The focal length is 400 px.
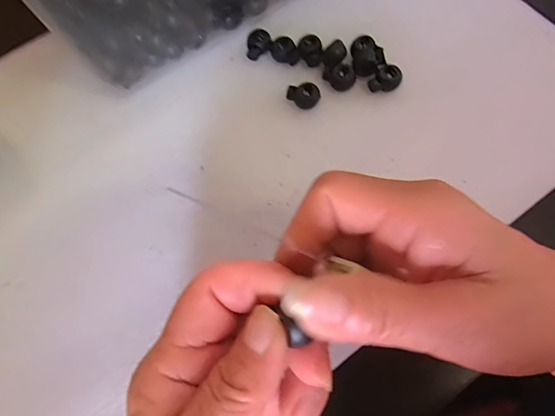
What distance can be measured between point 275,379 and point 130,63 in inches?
9.78

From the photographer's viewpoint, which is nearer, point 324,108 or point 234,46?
point 324,108

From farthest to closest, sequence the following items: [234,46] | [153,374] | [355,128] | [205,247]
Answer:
[234,46]
[355,128]
[205,247]
[153,374]

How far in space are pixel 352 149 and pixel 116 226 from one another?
175mm

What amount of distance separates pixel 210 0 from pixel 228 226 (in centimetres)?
16.0

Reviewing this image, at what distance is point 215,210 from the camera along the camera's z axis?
0.884 feet

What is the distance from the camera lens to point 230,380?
0.14m

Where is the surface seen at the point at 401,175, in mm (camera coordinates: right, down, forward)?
(84, -22, 271)

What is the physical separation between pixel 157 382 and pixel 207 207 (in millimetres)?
142

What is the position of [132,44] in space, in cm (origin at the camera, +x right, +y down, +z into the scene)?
(-10.1, -11.4, 27.8)

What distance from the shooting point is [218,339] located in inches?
6.05

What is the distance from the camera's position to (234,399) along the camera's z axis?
136 millimetres

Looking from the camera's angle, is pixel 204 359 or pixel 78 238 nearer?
pixel 204 359

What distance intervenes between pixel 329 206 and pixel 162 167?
17.1 centimetres

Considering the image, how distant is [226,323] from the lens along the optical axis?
0.509ft

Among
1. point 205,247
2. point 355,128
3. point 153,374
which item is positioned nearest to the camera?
point 153,374

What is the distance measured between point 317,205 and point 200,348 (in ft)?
0.23

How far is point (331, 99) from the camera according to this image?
0.971ft

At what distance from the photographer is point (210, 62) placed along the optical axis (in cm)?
32.3

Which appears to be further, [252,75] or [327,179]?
[252,75]

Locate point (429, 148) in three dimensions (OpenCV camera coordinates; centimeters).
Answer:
(10.4, -4.0, 27.3)

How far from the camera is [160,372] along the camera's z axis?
144mm

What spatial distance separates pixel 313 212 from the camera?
16.0cm
